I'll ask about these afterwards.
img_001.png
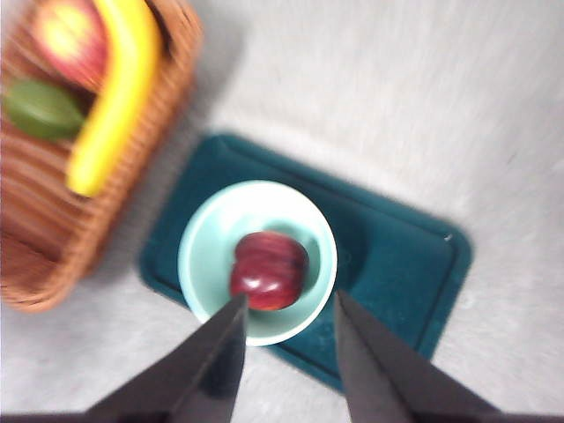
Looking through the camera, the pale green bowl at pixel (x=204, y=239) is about 32.8 centimeters away.
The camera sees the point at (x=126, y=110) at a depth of 34.4 centimeters.
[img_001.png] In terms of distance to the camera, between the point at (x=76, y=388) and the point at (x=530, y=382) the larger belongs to the point at (x=76, y=388).
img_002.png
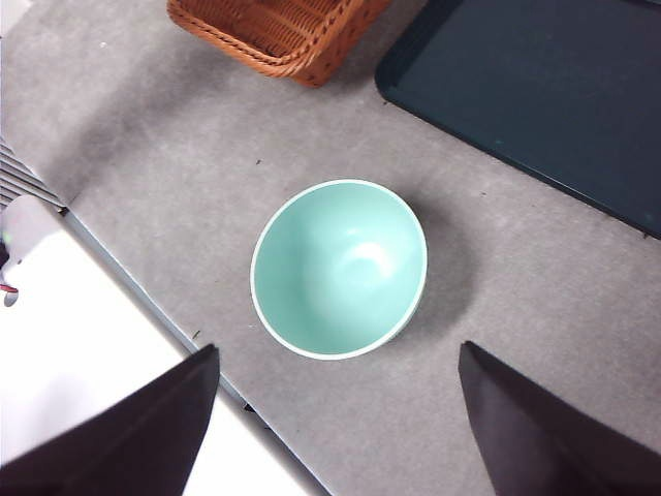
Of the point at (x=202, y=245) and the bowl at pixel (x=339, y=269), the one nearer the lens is the bowl at pixel (x=339, y=269).
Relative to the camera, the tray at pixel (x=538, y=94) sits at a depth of 34.4 centimeters.
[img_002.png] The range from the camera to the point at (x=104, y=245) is 44.7 centimeters.
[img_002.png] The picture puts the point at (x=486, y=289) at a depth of 31.5 centimeters.
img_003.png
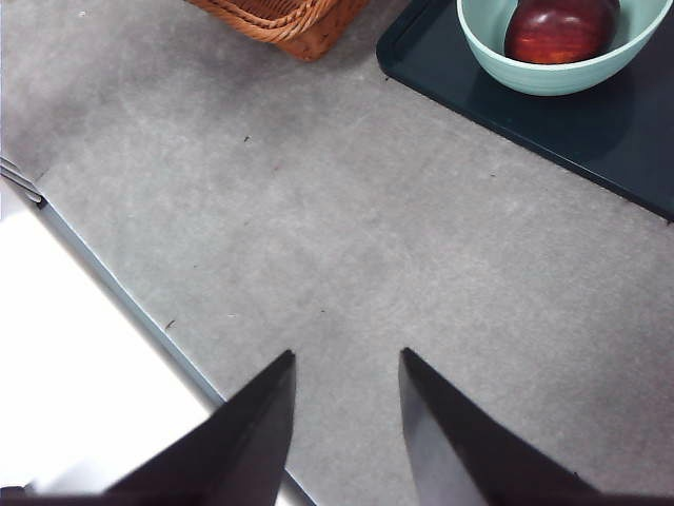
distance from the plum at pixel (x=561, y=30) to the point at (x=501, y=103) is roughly 6.0 centimeters
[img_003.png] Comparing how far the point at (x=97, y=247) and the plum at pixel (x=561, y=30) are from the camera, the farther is the point at (x=97, y=247).
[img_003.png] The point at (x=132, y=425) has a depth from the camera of 32.4 centimeters.
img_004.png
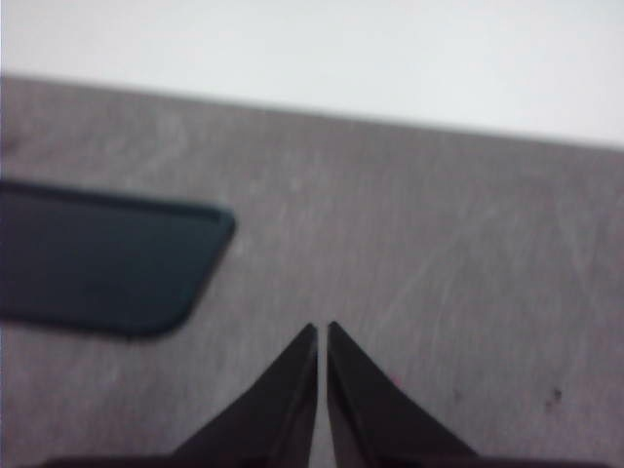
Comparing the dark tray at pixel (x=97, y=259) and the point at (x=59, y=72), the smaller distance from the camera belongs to the dark tray at pixel (x=97, y=259).
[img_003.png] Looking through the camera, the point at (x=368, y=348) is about 29.7 centimeters away.
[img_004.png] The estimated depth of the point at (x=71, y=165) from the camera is 45.1 centimeters.
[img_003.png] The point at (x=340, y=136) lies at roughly 36.1 centimeters from the camera.
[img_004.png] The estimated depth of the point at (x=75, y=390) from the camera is 23.4 centimeters.
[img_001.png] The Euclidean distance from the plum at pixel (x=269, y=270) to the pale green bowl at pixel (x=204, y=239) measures 6.5 centimeters.
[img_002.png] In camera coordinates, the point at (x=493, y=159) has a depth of 34.3 centimeters.
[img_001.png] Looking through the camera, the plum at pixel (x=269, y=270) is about 30.0 centimeters away.
